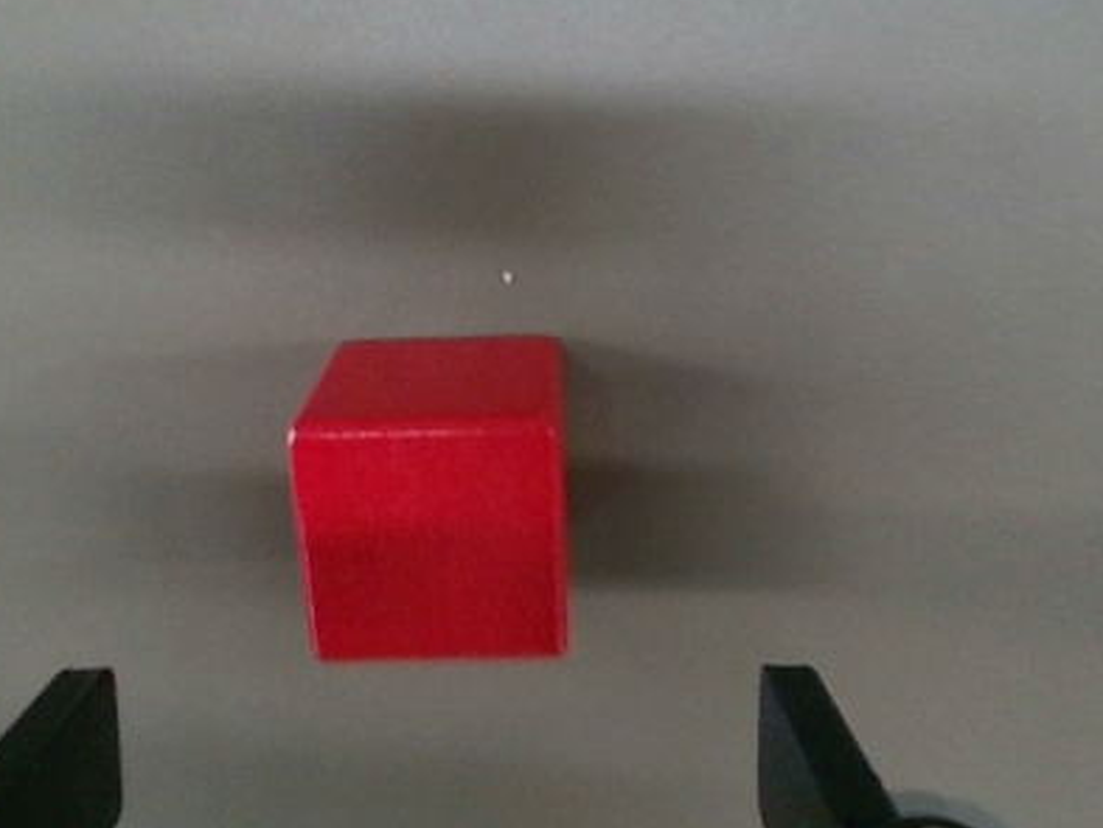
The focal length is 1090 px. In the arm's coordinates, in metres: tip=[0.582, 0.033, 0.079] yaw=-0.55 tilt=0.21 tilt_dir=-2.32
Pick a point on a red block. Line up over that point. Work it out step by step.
Red block: at (428, 439)
Going straight down, the gripper lands at: (460, 557)
Error right in the picture: about -0.005 m
Error up in the picture: about 0.024 m
Picture right, in the arm's axes = (cos(yaw), sin(yaw)) = (cos(-0.55), sin(-0.55)) = (0.853, -0.523)
Picture up, in the arm's axes = (-sin(yaw), cos(yaw)) = (0.523, 0.853)
Move = error right * picture right + error up * picture up = -0.005 * (0.853, -0.523) + 0.024 * (0.523, 0.853) = (0.008, 0.023) m
Goal = tip + move = (0.582, 0.033) + (0.008, 0.023) = (0.590, 0.056) m
Distance to move = sqrt(0.008^2 + 0.023^2) = 0.024 m
Lined up already (within 0.02 m)? 0.024 >= 0.02, so no
